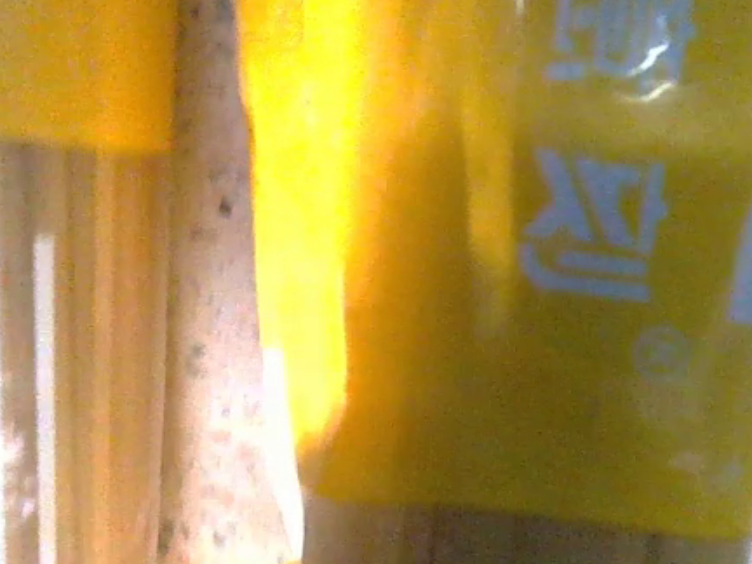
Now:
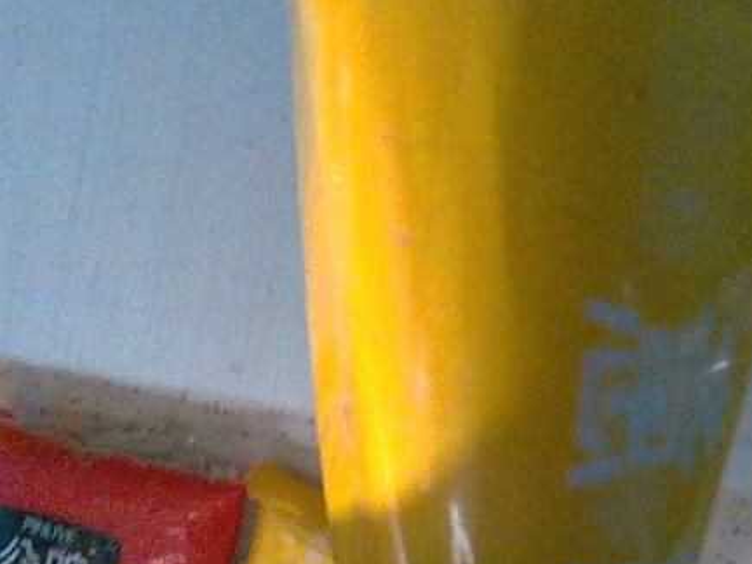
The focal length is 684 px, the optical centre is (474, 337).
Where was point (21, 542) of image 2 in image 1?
out of view
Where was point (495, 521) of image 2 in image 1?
moved
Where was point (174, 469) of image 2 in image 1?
out of view
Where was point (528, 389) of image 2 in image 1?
moved
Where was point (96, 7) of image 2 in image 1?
out of view
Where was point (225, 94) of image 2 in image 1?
out of view
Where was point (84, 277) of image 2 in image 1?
out of view
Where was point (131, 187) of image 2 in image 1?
out of view
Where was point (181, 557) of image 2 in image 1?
out of view
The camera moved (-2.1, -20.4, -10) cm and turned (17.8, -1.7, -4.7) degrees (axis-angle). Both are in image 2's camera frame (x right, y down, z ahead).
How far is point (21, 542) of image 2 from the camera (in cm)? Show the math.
Match in image 1: out of view, so can't triangulate
Depth by eye ~ 18.1 cm
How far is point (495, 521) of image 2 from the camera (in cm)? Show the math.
Match in image 1: it moved, so can't triangulate
Depth by eye ~ 5.5 cm
